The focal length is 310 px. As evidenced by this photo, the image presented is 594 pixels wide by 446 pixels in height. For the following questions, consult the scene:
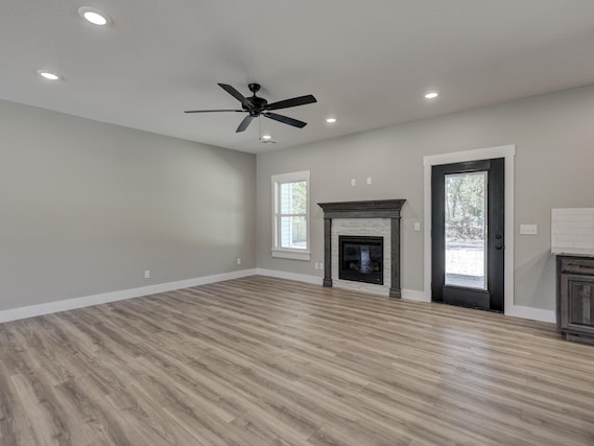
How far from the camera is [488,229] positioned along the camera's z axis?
4.23m

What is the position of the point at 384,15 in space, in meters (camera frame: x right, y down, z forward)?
(0.68, -1.61, 2.37)

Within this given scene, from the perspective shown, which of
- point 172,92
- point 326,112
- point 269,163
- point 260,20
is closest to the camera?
point 260,20

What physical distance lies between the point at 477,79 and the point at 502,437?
11.2 feet

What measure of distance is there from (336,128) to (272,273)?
3.46 meters

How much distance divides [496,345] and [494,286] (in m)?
1.31

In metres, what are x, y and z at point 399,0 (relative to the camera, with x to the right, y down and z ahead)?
(0.74, -1.61, 2.21)

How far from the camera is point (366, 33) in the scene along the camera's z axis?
2.61m

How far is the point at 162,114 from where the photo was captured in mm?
4533

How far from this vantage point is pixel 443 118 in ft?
15.2

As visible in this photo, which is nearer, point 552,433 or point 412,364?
point 552,433

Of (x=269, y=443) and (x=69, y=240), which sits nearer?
(x=269, y=443)

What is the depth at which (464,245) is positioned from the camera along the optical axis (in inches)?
175

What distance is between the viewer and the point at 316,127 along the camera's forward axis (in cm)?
525

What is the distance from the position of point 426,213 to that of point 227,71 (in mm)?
3486

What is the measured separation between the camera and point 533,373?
8.33 feet

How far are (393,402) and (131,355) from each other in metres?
2.41

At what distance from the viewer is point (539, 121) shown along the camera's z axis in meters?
3.89

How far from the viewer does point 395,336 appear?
336 cm

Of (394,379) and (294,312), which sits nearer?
(394,379)

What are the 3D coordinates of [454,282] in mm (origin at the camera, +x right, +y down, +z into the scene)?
(2346, 886, 4530)

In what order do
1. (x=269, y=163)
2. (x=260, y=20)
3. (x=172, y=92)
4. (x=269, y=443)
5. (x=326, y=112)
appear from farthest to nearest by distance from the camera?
(x=269, y=163) → (x=326, y=112) → (x=172, y=92) → (x=260, y=20) → (x=269, y=443)

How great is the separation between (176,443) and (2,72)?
157 inches
